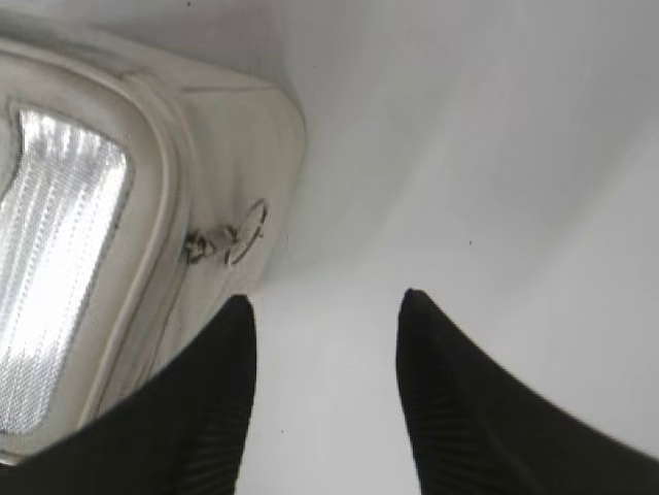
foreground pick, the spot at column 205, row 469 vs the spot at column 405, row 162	The spot at column 205, row 469
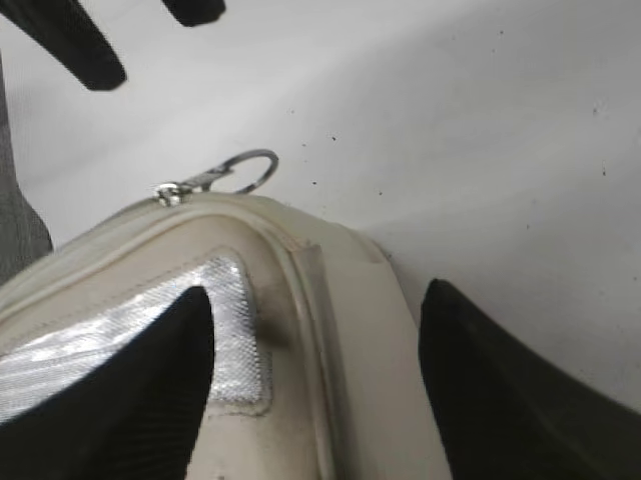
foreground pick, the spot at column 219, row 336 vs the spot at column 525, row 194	The spot at column 219, row 336
